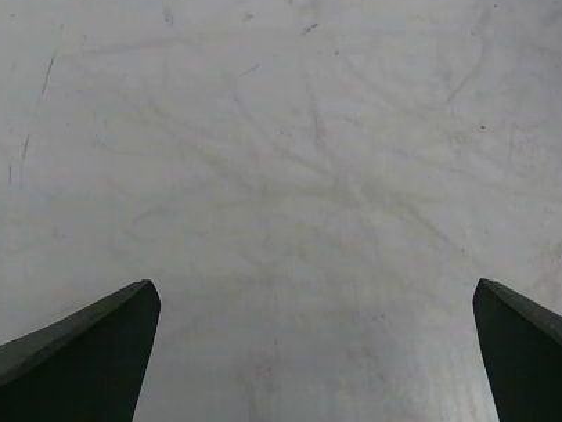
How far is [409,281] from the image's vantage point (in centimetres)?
20.6

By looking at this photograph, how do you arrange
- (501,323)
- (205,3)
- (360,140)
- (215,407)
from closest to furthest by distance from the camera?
(501,323) → (215,407) → (360,140) → (205,3)

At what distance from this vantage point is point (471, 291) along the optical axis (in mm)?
204

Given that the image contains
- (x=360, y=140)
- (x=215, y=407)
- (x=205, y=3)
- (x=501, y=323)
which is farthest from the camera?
(x=205, y=3)

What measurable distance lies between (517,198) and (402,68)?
75mm

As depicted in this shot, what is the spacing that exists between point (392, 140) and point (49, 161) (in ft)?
0.456

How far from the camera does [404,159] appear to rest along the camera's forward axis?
0.222 m

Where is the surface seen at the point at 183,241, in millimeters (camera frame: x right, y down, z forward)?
(-37, 12, 212)

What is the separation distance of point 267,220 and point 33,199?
9.2 cm

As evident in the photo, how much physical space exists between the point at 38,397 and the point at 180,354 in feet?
0.366

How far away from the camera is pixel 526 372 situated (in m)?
0.110

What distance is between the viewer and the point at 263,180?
8.64 inches

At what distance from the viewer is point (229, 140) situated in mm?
225

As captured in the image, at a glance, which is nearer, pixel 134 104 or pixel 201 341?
pixel 201 341

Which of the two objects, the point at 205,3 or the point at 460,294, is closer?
the point at 460,294

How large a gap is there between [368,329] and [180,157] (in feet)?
0.332

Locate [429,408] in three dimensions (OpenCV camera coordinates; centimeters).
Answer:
(5.4, 7.2, 19.1)

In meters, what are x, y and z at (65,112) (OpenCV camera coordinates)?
(-0.088, -0.040, 0.231)

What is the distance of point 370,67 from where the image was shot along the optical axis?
0.236 metres

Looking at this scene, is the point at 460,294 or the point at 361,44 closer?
the point at 460,294

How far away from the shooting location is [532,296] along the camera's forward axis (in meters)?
0.203

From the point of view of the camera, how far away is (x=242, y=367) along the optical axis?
19.7 cm

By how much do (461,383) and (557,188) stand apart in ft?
0.297
